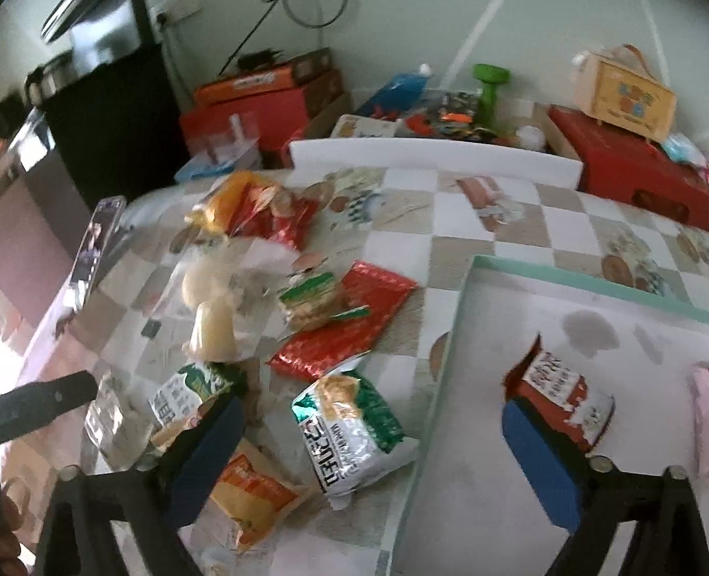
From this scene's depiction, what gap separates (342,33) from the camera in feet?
1.685

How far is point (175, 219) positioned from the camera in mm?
387

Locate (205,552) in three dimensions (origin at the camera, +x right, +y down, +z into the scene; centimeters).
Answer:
(-10.1, 17.0, 13.6)

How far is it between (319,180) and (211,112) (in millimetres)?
361

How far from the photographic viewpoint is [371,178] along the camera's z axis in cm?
36.2

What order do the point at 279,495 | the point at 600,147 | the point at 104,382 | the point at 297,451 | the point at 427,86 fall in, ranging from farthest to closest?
the point at 427,86 → the point at 600,147 → the point at 104,382 → the point at 297,451 → the point at 279,495

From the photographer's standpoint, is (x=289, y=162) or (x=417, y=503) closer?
(x=417, y=503)

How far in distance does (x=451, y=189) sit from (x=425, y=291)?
0.482 feet

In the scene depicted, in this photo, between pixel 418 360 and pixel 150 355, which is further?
pixel 150 355

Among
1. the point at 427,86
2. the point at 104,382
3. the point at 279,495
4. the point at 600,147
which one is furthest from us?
the point at 427,86

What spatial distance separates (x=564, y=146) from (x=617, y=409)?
0.399 metres

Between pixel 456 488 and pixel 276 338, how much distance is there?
0.170 m

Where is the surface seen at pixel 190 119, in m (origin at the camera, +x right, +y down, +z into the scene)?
(-0.347, -0.358, 0.539)

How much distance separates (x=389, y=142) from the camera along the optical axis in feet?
1.258

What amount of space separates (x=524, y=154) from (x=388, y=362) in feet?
1.048

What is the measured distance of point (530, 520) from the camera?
5.00 inches

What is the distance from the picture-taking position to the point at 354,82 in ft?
1.973

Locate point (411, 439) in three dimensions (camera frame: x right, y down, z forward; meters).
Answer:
(0.028, 0.075, 0.142)

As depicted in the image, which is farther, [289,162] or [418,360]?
[289,162]

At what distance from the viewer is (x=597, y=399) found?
5.65 inches

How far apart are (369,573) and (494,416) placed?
126mm

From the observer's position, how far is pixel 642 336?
0.611ft

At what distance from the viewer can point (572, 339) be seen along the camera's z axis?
0.663 ft
